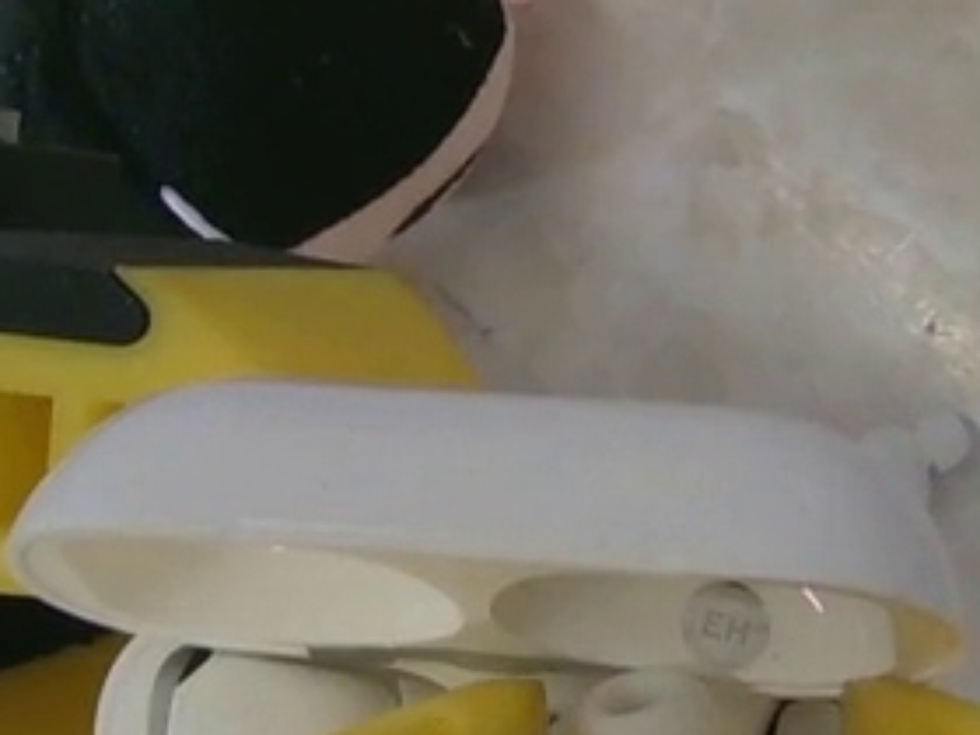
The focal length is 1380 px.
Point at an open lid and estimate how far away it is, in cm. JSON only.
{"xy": [484, 502], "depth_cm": 7.9}
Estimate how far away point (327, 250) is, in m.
0.286
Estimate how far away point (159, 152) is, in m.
0.261
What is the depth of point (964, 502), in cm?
27.4
